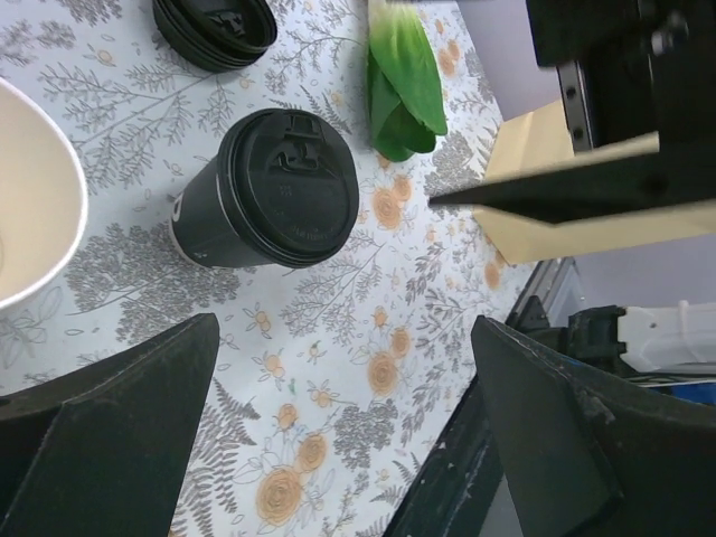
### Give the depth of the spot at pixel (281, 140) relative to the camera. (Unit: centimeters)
Roughly 23.0 cm from the viewpoint.

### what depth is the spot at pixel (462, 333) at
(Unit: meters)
About 0.534 m.

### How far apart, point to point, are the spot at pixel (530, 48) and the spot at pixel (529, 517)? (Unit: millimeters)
I get 726 mm.

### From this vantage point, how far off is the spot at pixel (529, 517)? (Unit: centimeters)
It's about 10.4 cm away.

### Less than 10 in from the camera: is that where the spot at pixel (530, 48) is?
No

